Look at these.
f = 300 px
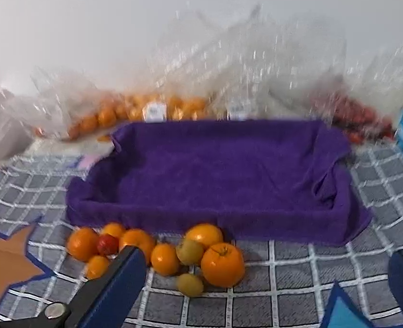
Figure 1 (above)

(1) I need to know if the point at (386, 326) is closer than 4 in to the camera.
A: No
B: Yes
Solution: A
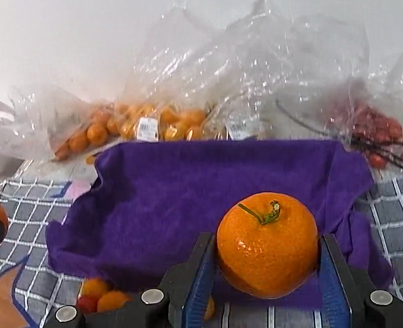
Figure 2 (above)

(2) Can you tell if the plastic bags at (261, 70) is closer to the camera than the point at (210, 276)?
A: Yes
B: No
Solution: B
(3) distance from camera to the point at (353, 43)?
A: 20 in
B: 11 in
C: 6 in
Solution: B
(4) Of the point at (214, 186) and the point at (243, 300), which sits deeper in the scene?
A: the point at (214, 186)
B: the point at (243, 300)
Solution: A
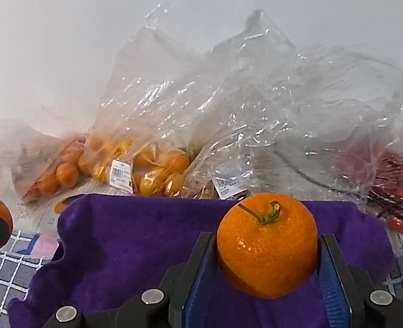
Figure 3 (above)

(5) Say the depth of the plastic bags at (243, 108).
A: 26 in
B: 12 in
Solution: B
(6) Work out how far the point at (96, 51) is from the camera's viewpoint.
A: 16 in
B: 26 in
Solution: A
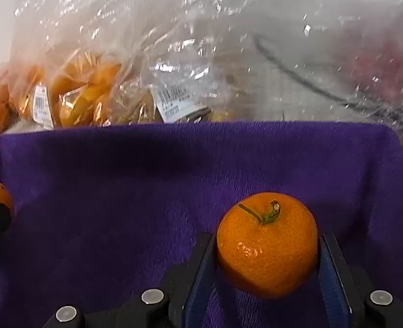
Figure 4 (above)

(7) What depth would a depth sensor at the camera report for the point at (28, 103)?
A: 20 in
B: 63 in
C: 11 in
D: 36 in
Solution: C
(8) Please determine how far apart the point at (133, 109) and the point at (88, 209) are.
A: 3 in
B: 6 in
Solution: A
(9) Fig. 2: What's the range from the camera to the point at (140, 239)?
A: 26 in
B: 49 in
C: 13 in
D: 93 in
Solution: C
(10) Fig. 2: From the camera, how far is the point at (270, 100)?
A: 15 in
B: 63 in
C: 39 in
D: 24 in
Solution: A
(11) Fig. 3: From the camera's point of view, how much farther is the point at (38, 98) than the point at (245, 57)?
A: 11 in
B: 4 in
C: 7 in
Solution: C
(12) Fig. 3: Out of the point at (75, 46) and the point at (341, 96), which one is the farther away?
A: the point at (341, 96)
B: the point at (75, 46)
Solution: B
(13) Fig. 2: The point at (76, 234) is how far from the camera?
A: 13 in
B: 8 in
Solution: A
